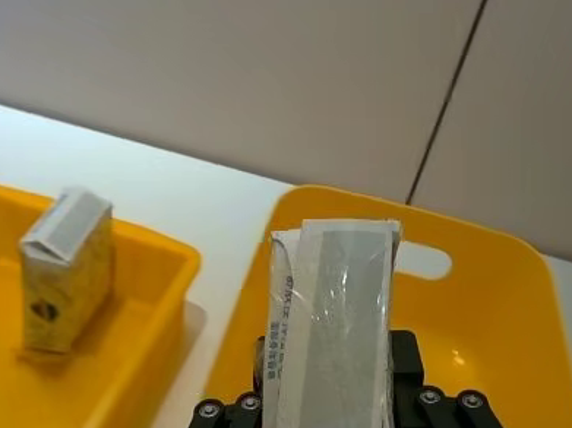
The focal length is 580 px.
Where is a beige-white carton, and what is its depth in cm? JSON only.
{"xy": [68, 273], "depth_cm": 34.7}
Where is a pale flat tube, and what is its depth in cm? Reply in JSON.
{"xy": [334, 332], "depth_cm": 14.7}
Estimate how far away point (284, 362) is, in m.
0.147
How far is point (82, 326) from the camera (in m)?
0.412
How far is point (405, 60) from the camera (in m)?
0.507
